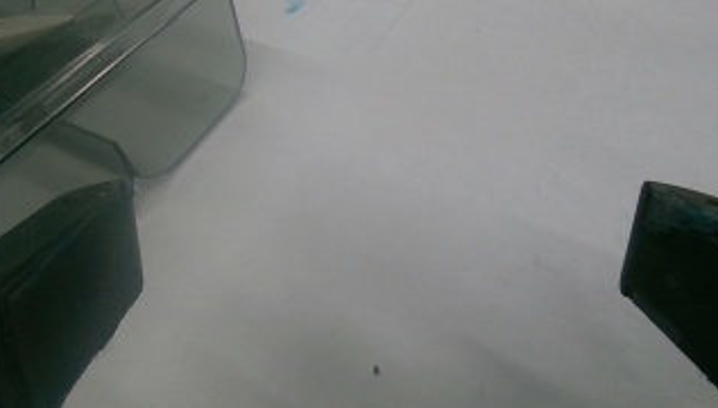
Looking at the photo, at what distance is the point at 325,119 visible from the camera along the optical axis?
169 mm

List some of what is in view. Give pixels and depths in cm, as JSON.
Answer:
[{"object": "box wall", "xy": [186, 80], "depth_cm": 15.0}]

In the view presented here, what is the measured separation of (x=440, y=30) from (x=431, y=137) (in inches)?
2.32

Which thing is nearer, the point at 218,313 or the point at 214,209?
the point at 218,313

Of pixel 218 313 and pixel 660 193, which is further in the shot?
pixel 218 313

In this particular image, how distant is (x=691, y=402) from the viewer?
0.371 feet

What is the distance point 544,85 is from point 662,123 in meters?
0.039

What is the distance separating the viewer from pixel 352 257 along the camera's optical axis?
0.137m

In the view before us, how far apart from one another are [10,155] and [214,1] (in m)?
0.073

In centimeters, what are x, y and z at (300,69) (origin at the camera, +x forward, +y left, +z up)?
(18.6, 2.3, 5.2)

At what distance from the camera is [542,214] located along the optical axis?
0.469 ft

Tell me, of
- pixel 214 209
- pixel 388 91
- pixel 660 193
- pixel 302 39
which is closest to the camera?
pixel 660 193

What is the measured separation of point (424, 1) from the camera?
0.684 feet

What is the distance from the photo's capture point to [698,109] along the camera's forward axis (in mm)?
164

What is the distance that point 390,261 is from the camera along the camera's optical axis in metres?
0.136

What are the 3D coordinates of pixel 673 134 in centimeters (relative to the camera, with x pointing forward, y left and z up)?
(15.8, -9.9, 2.2)

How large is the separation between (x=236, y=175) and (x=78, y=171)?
0.046m

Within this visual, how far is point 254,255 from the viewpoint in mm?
139
